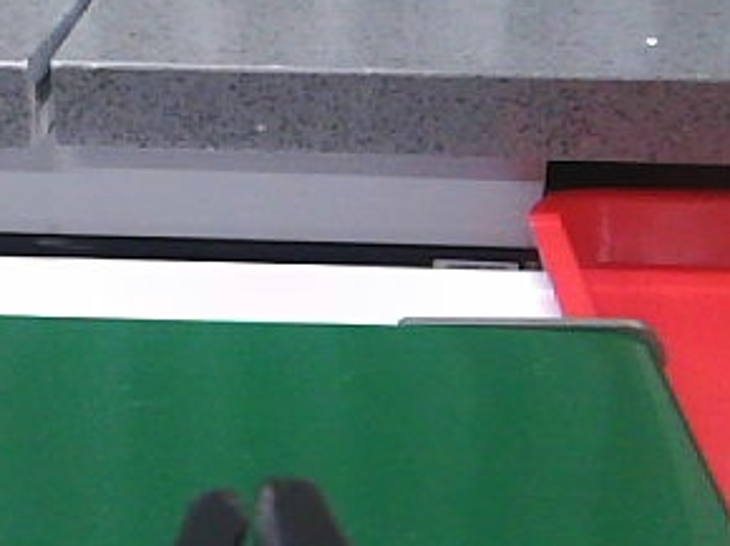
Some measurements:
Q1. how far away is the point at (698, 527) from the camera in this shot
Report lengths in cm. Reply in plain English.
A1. In this image, the depth of the point at (698, 527) is roughly 30.6 cm.

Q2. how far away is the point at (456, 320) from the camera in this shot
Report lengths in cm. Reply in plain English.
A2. In this image, the depth of the point at (456, 320) is roughly 38.6 cm.

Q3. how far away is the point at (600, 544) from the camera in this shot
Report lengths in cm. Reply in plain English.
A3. In this image, the depth of the point at (600, 544) is roughly 29.7 cm.

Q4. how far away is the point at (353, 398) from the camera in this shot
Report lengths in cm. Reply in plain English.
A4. In this image, the depth of the point at (353, 398) is roughly 34.5 cm.

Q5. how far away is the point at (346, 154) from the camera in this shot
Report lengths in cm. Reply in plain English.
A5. In this image, the depth of the point at (346, 154) is roughly 53.3 cm.

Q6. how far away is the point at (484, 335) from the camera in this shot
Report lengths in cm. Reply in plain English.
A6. In this image, the depth of the point at (484, 335) is roughly 37.8 cm.

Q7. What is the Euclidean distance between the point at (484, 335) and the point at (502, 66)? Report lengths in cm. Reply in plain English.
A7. The straight-line distance between the point at (484, 335) and the point at (502, 66) is 18.0 cm.

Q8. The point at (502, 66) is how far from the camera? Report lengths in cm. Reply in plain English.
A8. From the look of it, the point at (502, 66) is 52.3 cm from the camera.

